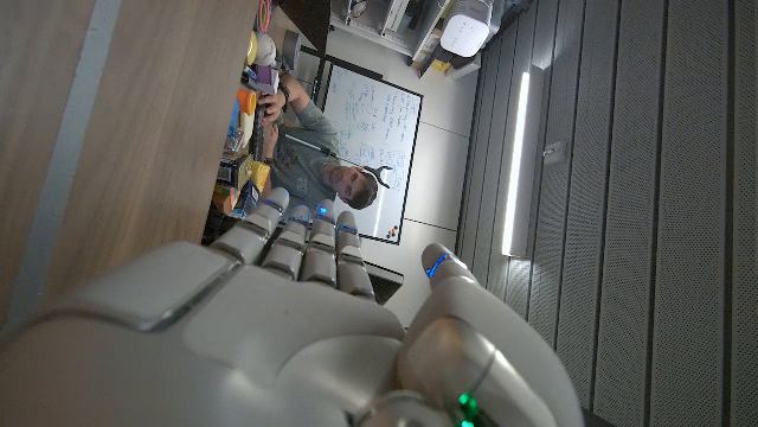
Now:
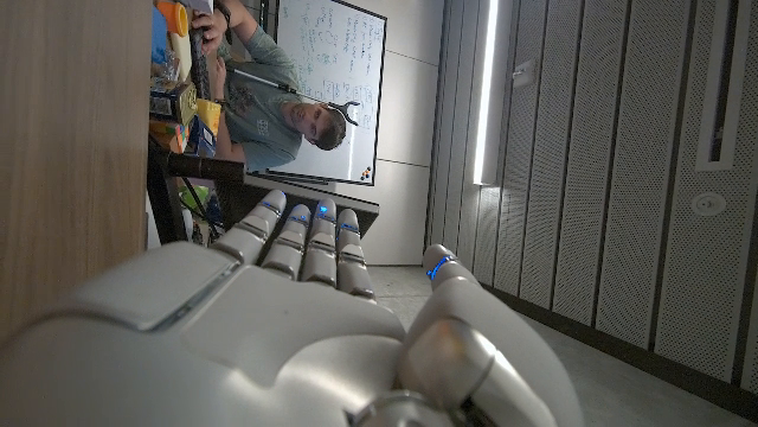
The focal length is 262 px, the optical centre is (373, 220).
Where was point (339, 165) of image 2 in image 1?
[367, 222]
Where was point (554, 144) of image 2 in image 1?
[589, 223]
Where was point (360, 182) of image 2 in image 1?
[386, 239]
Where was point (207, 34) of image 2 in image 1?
[268, 110]
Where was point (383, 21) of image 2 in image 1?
[419, 98]
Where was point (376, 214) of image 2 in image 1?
[399, 284]
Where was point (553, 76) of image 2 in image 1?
[585, 158]
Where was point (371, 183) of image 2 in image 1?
[396, 241]
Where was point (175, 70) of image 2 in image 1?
[239, 142]
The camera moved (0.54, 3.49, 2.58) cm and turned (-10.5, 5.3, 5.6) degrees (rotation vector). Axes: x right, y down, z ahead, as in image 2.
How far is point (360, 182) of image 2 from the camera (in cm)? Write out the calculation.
In image 1: (386, 239)
Lens distortion: small
Without the rotation = (386, 239) rotated by (10.5, -5.3, -5.6) degrees = (361, 191)
Shift in y = 191 - 182 = 9 px, too small to triangulate
Depth by eye ≈ 206.0 cm
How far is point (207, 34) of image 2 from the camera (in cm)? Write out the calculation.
In image 1: (268, 110)
Lens distortion: small, but non-square pixels can throw off triangulation
Depth by eye ≈ 77.4 cm
